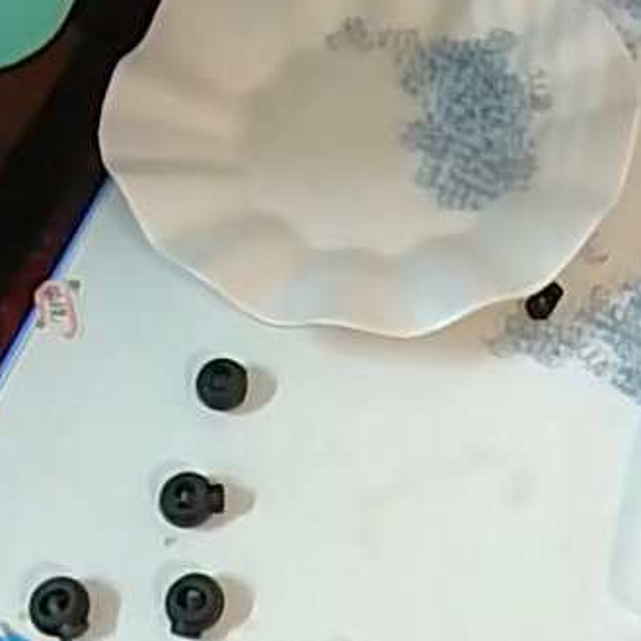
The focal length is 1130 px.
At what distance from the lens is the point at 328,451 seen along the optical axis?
1.251 ft

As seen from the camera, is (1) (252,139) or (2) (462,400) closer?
(2) (462,400)

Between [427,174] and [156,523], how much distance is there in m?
0.158

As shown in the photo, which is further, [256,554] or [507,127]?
[507,127]

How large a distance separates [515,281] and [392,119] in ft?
0.296

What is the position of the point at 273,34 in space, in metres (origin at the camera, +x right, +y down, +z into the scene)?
(-0.018, -0.113, 0.452)

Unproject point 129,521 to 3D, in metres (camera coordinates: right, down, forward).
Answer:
(-0.062, 0.066, 0.374)

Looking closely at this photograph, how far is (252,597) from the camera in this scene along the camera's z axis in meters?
0.362

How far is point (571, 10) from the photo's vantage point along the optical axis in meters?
0.431

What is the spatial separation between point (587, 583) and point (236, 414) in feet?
0.425

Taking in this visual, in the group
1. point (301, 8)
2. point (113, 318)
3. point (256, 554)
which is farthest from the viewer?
point (301, 8)

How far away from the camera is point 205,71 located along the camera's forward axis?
0.440 meters

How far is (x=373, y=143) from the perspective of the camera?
1.400 feet

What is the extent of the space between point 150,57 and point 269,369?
13.2cm

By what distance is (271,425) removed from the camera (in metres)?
0.387

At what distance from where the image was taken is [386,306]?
14.80 inches

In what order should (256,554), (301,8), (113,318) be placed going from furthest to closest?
(301,8) > (113,318) > (256,554)

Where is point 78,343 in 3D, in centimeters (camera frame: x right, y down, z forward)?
(-8.4, 0.8, 40.5)

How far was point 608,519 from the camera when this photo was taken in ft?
1.196

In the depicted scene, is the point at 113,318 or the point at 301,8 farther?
the point at 301,8

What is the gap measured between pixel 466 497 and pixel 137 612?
111mm

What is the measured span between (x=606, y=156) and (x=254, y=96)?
0.448ft

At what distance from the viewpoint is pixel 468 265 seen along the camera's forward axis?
0.389 m
